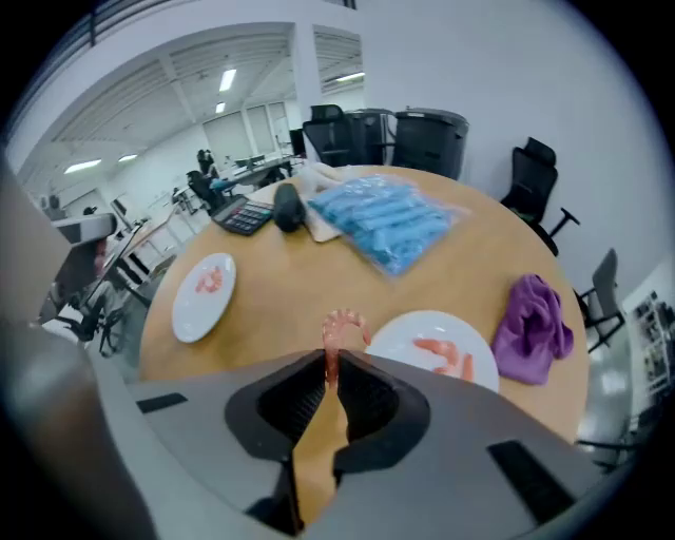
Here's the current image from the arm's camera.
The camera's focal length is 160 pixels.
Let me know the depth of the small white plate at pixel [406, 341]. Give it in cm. approximately 15.4 cm
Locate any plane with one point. I don't see the plane anywhere in the frame.
